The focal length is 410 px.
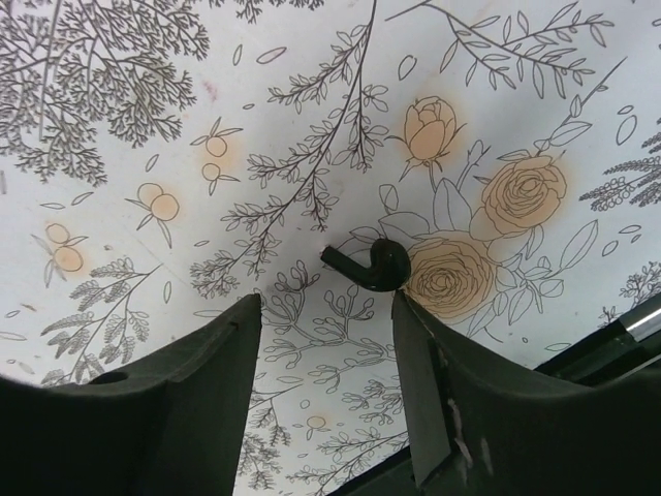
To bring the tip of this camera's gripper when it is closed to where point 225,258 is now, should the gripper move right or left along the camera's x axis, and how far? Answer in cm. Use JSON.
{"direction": "left", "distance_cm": 3.8}

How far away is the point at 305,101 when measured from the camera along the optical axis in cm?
12.2

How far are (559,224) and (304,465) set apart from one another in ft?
0.561

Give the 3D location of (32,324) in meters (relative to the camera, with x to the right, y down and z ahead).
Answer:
(-0.127, 0.031, 0.171)

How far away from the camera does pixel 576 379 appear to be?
0.592 feet

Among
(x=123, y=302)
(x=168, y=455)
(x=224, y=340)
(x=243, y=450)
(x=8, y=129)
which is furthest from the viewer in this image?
(x=243, y=450)

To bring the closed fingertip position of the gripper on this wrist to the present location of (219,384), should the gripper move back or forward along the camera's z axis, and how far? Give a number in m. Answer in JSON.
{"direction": "back", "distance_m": 0.054}

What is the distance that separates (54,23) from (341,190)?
0.314 ft

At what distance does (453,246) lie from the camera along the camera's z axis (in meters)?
0.145

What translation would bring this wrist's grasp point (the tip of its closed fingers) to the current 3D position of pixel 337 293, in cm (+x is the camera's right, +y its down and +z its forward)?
(0.4, -0.3, 0.8)

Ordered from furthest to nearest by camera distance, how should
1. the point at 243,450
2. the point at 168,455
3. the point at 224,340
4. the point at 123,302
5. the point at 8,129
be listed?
the point at 243,450, the point at 123,302, the point at 8,129, the point at 224,340, the point at 168,455

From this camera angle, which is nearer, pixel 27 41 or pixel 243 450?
pixel 27 41

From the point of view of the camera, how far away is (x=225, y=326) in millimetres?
109

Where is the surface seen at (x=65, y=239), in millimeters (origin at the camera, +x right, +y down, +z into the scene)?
(-98, -5, 149)

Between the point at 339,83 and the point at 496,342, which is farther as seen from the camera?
the point at 496,342

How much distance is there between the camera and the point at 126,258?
152mm

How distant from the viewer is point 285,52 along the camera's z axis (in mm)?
115

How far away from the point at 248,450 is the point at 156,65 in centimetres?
18.2

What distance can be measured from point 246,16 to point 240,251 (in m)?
0.076

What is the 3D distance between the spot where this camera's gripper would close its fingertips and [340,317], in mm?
16

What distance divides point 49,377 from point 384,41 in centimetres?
20.2

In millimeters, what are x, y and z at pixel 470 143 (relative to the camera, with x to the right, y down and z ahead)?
(44, -34, 126)

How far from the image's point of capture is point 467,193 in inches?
5.30

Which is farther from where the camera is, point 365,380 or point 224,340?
point 365,380

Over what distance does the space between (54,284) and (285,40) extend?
5.11 inches

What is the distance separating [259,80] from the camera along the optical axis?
11.9 centimetres

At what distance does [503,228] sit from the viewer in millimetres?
141
